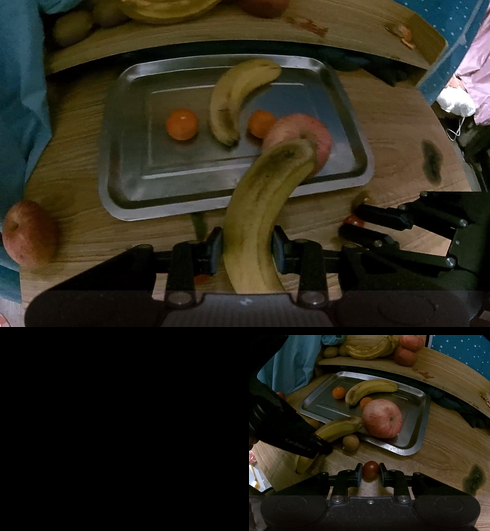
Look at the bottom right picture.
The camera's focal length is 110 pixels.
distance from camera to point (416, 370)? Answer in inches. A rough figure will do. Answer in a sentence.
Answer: The camera is separated from point (416, 370) by 10 in.
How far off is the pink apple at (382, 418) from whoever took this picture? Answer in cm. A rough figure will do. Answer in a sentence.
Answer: The pink apple at (382, 418) lies at roughly 15 cm from the camera.
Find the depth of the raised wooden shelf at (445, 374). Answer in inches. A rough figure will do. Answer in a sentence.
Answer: In this image, the depth of the raised wooden shelf at (445, 374) is roughly 10 in.
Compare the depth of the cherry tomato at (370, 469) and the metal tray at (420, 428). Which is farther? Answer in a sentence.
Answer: Of the cherry tomato at (370, 469) and the metal tray at (420, 428), the one with the larger depth is the metal tray.
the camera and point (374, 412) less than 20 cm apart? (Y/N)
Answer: Y
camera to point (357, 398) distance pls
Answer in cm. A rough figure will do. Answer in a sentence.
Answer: Along the camera's viewing axis, point (357, 398) is 24 cm out.
